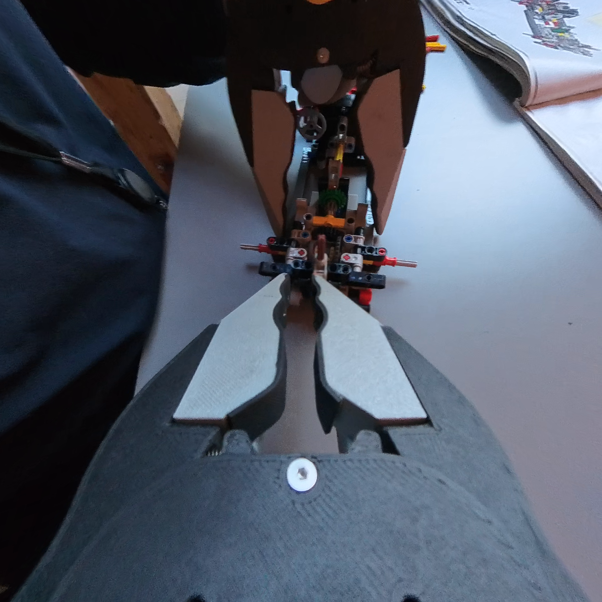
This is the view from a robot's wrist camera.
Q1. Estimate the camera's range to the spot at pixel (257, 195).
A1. About 24 centimeters from the camera.

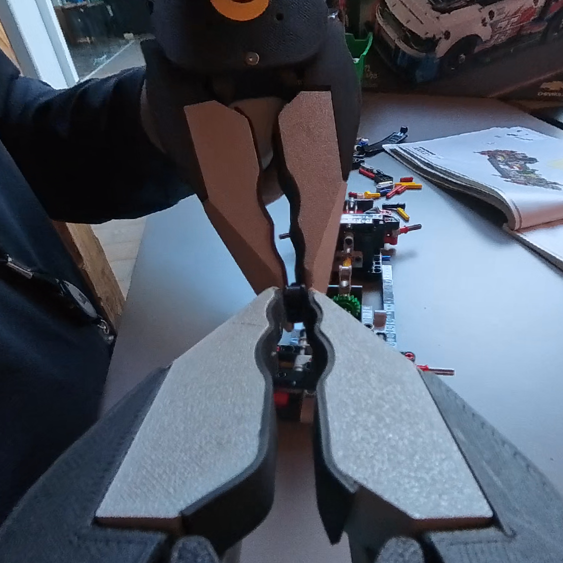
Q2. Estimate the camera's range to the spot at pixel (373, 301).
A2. About 32 centimeters from the camera.

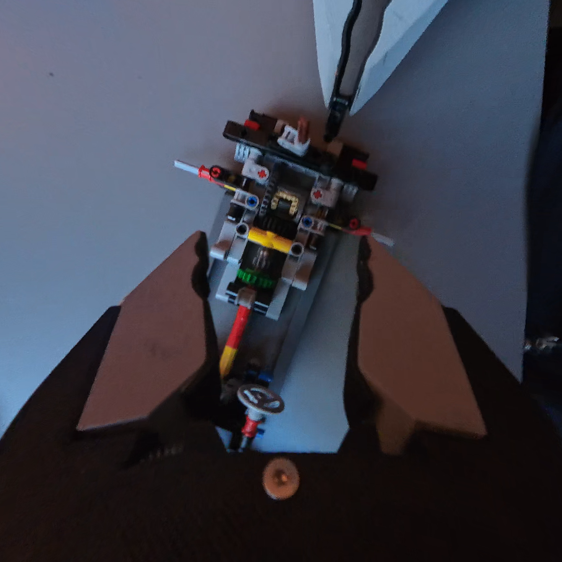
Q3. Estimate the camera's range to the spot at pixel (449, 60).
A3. About 18 centimeters from the camera.

